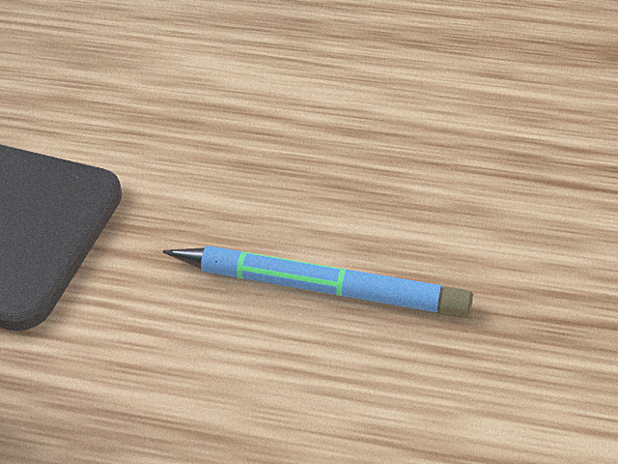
Find the real distance, not the image one, between the pen at [328, 279] and the point at [376, 21]. Roughly is fine.
approximately 15 centimeters
Tell me if the pen at [328, 279] is beyond 70 centimeters from the camera.
no
The point at [146, 389] — depth? Roughly is fine.
approximately 36 centimeters
Could you estimate how far the point at [376, 21] is from the camera? Roughly is fine.
approximately 48 centimeters
Kindly provide the distance between the point at [14, 275] and the point at [146, 389]. Roughly is fine.
approximately 6 centimeters
